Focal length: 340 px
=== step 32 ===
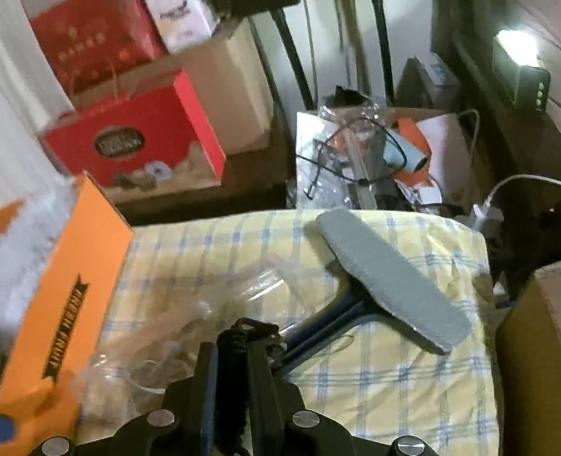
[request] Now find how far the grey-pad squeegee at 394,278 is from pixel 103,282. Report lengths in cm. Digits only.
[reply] 26.4
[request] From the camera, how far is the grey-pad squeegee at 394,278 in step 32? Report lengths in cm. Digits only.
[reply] 23.4
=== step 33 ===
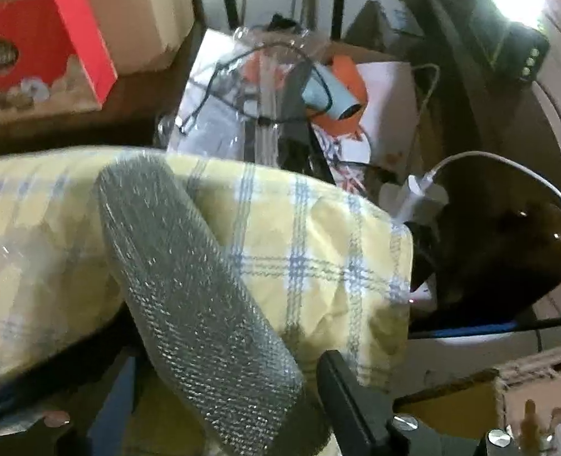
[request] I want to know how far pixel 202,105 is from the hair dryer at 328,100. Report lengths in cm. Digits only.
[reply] 17.4
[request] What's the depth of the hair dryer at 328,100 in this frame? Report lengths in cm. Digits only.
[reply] 46.2
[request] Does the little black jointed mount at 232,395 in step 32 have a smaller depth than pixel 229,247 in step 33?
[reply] Yes.
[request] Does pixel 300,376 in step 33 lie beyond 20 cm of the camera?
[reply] No.
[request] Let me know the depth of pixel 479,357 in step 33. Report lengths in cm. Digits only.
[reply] 21.9
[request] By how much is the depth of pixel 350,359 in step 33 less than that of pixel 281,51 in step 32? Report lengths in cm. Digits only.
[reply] 75.2
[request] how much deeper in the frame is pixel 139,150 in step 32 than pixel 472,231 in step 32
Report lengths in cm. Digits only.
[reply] 33.3
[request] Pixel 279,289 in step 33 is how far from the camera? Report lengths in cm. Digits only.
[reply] 15.5
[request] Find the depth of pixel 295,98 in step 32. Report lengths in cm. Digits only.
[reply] 98.7
